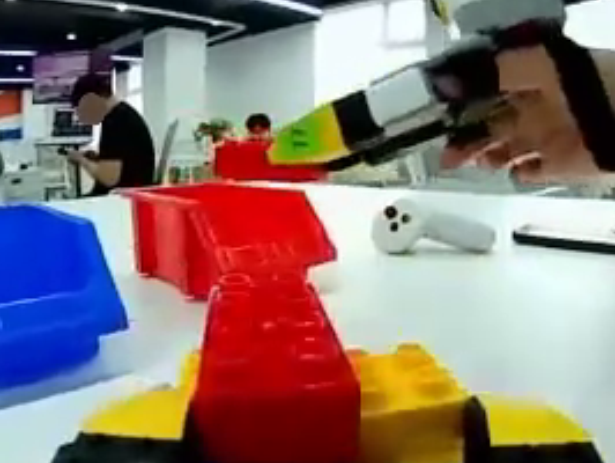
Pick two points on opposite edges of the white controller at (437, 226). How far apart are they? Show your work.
Actual span: about 12.2 cm
Edges: (373, 226), (488, 226)
Apparent span = 488 - 373 = 115 px
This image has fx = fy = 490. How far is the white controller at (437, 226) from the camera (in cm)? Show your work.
Distance from the camera = focal length * actual span / apparent span = 490 * 12.2 / 115 = 52.0 cm
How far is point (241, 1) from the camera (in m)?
5.426
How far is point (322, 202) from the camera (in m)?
0.887
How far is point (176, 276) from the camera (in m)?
0.380
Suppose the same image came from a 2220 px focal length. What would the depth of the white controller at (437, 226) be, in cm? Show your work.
Distance from the camera = focal length * actual span / apparent span = 2220 * 12.2 / 115 = 235.5 cm
